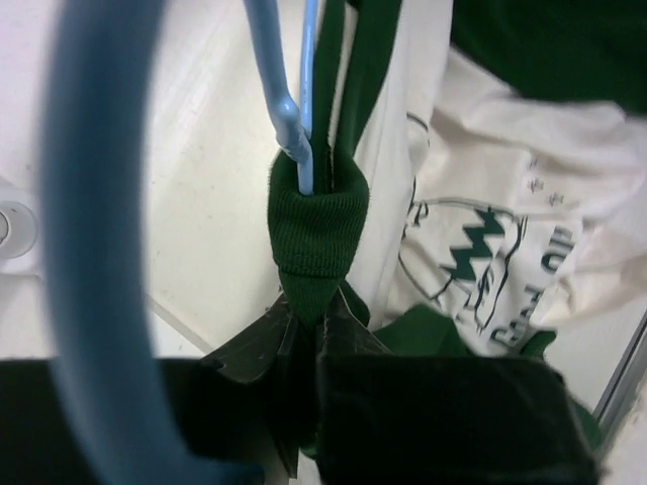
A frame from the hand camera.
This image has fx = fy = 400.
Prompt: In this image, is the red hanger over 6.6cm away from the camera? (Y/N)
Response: I can't see the red hanger here.

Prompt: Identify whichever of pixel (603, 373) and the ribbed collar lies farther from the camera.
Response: Pixel (603, 373).

